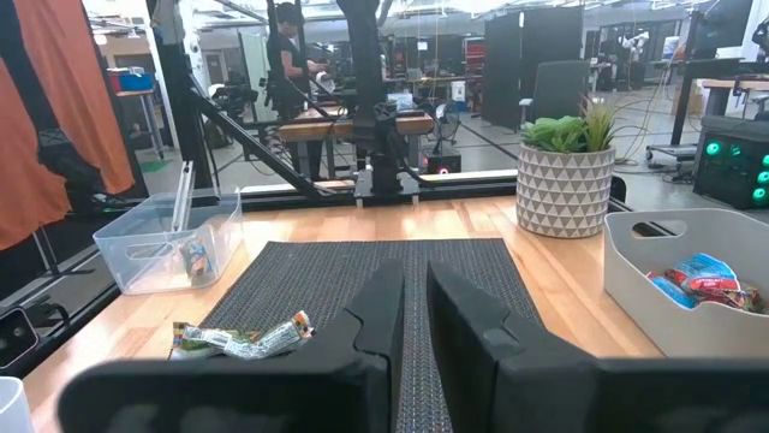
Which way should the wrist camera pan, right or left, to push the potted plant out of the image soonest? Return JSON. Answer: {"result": "left"}
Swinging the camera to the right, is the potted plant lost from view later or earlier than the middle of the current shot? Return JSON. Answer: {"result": "later"}
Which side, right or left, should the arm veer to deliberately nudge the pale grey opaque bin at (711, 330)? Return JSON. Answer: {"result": "right"}
